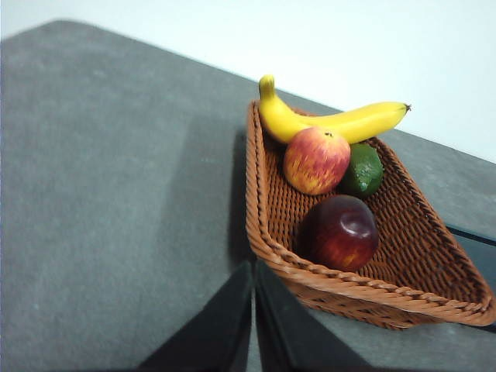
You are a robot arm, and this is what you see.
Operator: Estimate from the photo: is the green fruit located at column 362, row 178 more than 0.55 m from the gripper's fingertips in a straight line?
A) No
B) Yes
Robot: A) No
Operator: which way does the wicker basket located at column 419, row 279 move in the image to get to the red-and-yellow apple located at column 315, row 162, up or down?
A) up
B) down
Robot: A) up
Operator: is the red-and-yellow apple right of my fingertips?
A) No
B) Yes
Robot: B) Yes
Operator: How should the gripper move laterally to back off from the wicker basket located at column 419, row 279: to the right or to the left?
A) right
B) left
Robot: B) left
